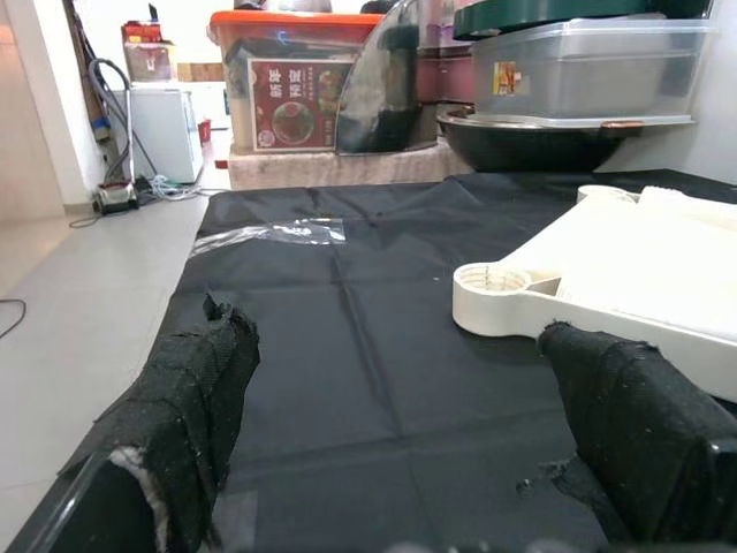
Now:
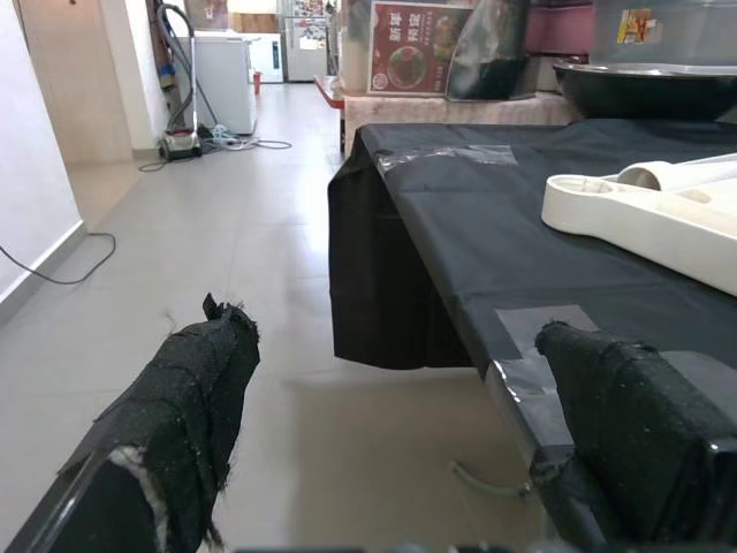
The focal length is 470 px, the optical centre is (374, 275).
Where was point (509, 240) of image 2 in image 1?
hidden
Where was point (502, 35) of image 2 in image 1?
[390, 87]
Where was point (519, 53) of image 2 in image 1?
[411, 103]
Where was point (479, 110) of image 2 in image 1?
[373, 162]
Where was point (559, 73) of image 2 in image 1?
[441, 126]
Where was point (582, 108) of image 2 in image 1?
[469, 161]
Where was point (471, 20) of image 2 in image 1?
[352, 74]
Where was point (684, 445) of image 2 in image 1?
on the gripper
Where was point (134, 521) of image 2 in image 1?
on the gripper
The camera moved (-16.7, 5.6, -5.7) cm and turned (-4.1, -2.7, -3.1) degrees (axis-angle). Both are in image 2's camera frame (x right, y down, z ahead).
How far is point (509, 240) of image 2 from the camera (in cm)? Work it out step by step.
Match in image 1: hidden, so can't triangulate
Depth by eye ~ 34.3 cm
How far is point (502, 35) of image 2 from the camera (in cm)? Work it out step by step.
Match in image 1: (390, 87)
Lens distortion: small
Corrected for the turn = (390, 87) rotated by (4.1, 2.7, 3.1) degrees = (425, 48)
Disparity in x = 425 - 502 = -77 px
Pixels from centre = 425 - 374 = 51 px
Depth = (focal length * move right - pixels from centre * move ahead) / disparity = (470 * (-16.7) - 51 * (-5.7)) / (-77) = (-7849 - (-290.7)) / (-77) = -7558.3 / (-77) = 98.2 cm
